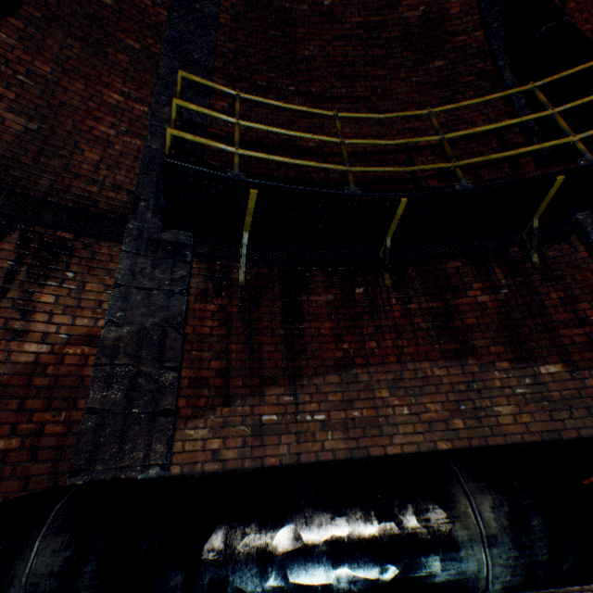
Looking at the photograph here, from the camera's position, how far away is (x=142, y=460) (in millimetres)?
2316

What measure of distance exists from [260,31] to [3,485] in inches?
251

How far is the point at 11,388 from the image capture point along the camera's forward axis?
231 centimetres

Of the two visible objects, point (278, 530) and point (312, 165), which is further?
point (312, 165)

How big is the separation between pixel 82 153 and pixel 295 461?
4.10 metres

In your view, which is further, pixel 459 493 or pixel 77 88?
pixel 77 88

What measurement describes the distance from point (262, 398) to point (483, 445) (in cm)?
228

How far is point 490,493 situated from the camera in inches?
56.8

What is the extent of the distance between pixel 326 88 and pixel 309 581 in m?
5.95

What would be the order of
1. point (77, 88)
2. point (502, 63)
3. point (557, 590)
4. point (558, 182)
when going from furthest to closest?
point (502, 63)
point (77, 88)
point (558, 182)
point (557, 590)

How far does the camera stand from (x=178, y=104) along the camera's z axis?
113 inches

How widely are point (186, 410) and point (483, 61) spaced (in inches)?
259

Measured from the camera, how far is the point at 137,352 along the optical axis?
265cm

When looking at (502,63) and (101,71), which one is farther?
(502,63)

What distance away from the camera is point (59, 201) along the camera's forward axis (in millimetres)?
3113

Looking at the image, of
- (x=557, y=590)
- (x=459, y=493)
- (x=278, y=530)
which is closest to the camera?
(x=278, y=530)

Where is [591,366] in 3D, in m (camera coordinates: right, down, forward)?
(3.15, 0.75, 3.16)

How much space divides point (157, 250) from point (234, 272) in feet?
2.88

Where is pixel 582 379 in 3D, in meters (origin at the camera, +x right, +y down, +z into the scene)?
(3.02, 0.88, 3.13)

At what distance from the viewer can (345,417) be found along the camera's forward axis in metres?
3.08

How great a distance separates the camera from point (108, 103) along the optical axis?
3.76 metres

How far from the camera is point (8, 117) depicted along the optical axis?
312 cm

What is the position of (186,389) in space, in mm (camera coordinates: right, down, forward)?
(-1053, 893, 2844)
